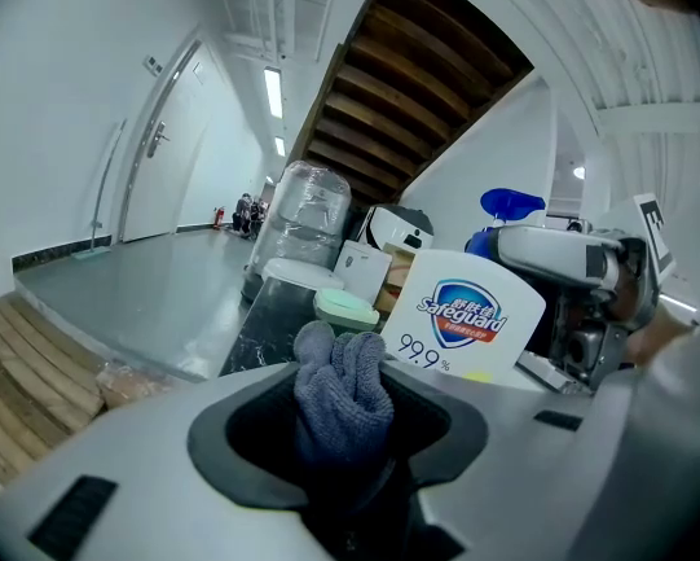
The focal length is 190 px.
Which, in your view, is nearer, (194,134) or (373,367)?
(373,367)

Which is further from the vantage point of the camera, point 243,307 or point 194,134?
point 194,134

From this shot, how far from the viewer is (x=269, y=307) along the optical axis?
27.4cm

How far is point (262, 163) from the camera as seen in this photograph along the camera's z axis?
11.542 ft

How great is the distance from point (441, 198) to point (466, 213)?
397 mm

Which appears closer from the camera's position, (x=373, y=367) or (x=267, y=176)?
(x=373, y=367)

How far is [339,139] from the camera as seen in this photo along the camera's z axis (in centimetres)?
166.6

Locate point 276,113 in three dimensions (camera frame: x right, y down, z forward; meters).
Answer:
(-1.149, -2.665, 2.371)

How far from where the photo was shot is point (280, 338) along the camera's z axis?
8.43 inches

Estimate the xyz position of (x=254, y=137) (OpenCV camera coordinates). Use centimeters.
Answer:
(-195.9, -294.9, 318.5)

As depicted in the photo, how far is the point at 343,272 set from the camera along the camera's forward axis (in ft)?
4.00

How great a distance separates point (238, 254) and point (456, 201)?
8.500 ft

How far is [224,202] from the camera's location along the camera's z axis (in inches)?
124.84

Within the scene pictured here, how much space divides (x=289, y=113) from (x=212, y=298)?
3.51 meters

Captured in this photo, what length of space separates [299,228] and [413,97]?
1509mm

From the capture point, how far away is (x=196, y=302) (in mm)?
1058

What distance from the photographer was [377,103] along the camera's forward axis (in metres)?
1.32

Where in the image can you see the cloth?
(343,389)
